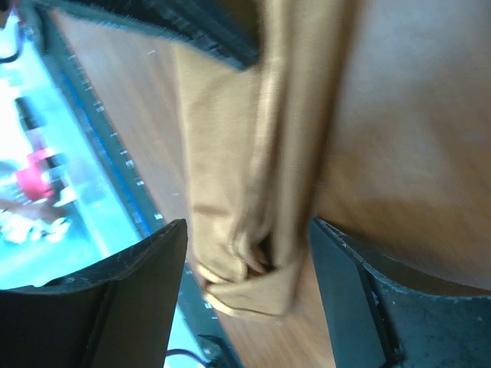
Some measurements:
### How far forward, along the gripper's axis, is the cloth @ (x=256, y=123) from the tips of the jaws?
1.1 inches.

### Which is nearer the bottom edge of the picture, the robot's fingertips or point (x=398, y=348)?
Point (x=398, y=348).

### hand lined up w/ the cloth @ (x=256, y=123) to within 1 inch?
No.

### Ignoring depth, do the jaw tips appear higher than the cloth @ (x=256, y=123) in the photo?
No.

